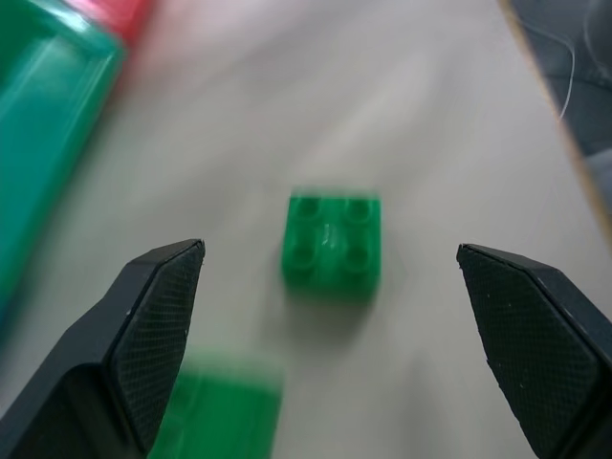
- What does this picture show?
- It shows a close view of a gripper above a light-coloured table with green toy bricks on it.
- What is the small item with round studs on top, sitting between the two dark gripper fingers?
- It is a green toy building brick.
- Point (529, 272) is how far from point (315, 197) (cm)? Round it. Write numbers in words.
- eight centimetres
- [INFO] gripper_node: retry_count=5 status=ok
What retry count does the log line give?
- The log line gives a retry count of 5.
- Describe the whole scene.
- Two dark, textured gripper fingers reach in from the lower left and right over a pale tabletop. A green studded toy brick sits between them, with another blurry green brick at the bottom edge. Part of a shiny green object and something red show at the upper left, and the table's edge runs down the right side.
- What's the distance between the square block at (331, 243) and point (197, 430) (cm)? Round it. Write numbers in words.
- seven centimetres
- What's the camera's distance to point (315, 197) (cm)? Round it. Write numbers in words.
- fourteen centimetres
